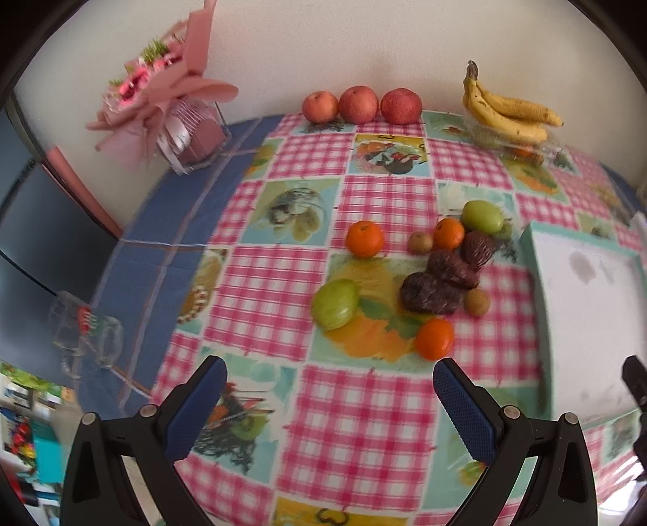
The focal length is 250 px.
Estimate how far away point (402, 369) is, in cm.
20.1
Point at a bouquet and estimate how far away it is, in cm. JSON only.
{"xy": [162, 107], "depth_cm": 21.6}
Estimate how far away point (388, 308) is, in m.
0.229
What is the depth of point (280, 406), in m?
0.201
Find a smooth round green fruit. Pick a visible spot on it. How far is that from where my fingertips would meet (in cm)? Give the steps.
Where the fingertips would meet: pixel (327, 349), depth ≈ 13.1 cm
Smooth round green fruit: pixel (335, 302), depth ≈ 20.7 cm
Forward = object depth - fingertip depth = 20.7 - 13.1 = 7.6 cm
Right of the fingertips ≈ 0.7 cm
Down from the fingertips ≈ -2.0 cm
Straight-line distance = √(forward² + right² + down²) = √(7.6² + 0.7² + (-2.0)²) = 7.9 cm
